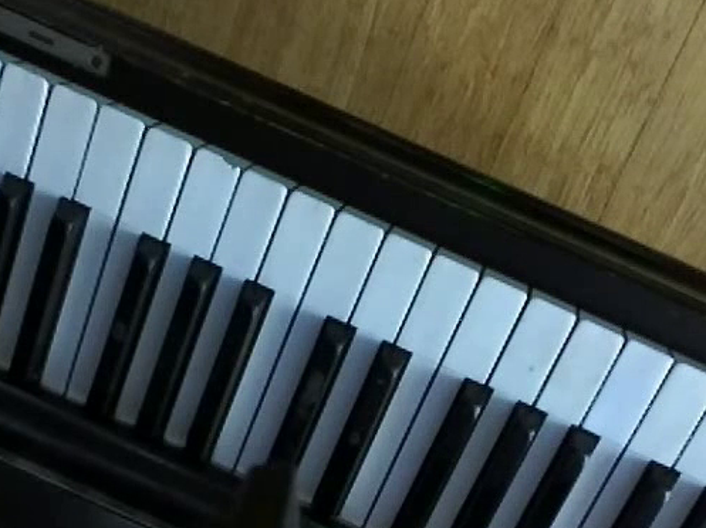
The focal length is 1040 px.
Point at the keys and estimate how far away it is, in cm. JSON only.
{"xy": [340, 263], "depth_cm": 47.9}
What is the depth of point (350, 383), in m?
0.50
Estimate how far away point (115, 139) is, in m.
0.48
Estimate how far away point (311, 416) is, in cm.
50.5
